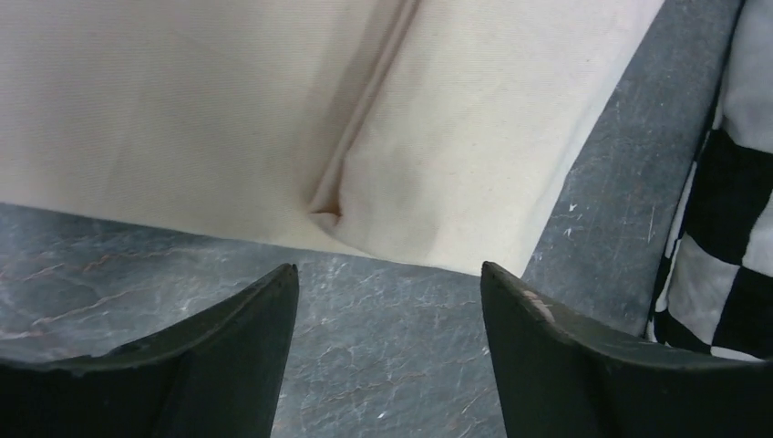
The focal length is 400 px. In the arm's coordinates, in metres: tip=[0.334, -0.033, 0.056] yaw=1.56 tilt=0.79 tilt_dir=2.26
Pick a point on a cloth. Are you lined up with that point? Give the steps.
Cloth: at (363, 127)
Spot straight below the gripper: (361, 252)
Offset right in the image ~ 0.006 m
Offset up in the image ~ 0.049 m
Image right, in the arm's axes = (cos(yaw), sin(yaw)) = (cos(1.56), sin(1.56)) = (0.011, 1.000)
Image up, in the arm's axes = (-sin(yaw), cos(yaw)) = (-1.000, 0.011)
Move = offset right * image right + offset up * image up = 0.006 * (0.011, 1.000) + 0.049 * (-1.000, 0.011) = (-0.049, 0.007) m
New position = tip + move = (0.334, -0.033) + (-0.049, 0.007) = (0.285, -0.026) m
Distance to move = sqrt((-0.049)**2 + 0.007**2) = 0.049 m
Lined up (within 0.02 m)? 0.049 >= 0.02, so no
